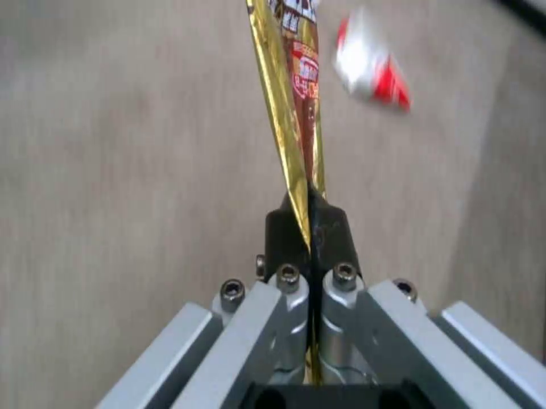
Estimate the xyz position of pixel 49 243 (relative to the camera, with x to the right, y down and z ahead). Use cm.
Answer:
(-19.6, 2.6, 24.1)

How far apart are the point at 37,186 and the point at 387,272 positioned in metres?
0.371

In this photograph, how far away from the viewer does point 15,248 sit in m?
0.232

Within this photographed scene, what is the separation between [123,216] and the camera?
0.270 m

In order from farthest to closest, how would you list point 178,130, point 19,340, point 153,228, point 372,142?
point 372,142 → point 178,130 → point 153,228 → point 19,340

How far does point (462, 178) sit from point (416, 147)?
0.084 meters

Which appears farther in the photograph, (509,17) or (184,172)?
(509,17)

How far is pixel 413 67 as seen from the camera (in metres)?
0.582

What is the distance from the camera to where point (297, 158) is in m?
0.111

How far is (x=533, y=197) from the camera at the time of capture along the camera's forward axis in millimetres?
483

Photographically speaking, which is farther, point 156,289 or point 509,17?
point 509,17

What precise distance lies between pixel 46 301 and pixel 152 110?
7.51 inches

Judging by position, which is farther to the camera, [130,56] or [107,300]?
[130,56]

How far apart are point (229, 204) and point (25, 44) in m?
0.289

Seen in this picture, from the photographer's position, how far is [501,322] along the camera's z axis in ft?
1.102

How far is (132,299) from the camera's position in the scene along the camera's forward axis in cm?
23.9

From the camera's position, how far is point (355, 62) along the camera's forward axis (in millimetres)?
474

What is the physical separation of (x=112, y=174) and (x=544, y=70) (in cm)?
111.6

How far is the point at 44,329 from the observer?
0.700ft

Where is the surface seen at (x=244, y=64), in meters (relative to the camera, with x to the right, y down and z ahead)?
(-0.044, -0.164, 0.432)

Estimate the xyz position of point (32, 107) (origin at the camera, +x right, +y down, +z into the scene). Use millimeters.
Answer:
(-259, -79, 297)

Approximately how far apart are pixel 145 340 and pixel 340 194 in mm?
254

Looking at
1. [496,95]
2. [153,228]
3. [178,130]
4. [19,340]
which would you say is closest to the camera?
[19,340]
